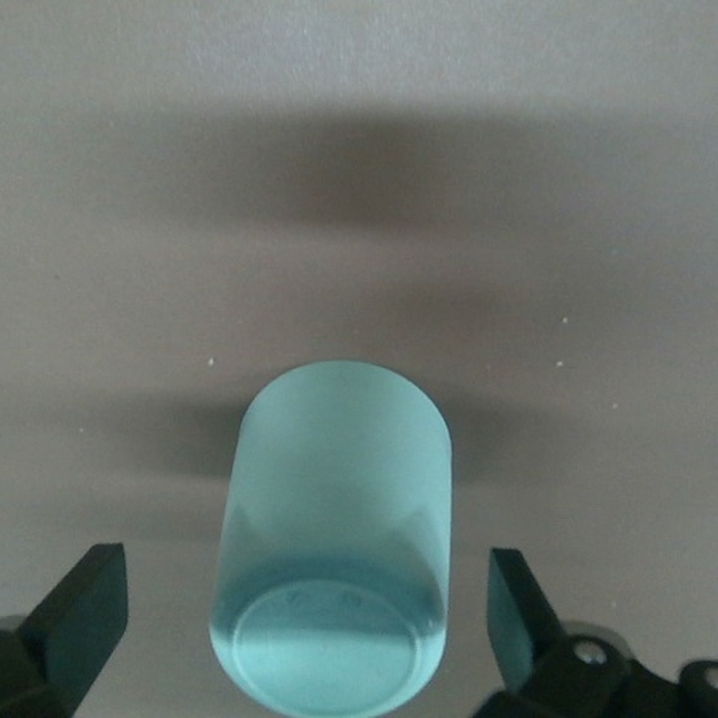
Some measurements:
> How far are the tips of the gripper jaws from the mint cup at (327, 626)? Tell me briefly.
Approximately 2.7cm.
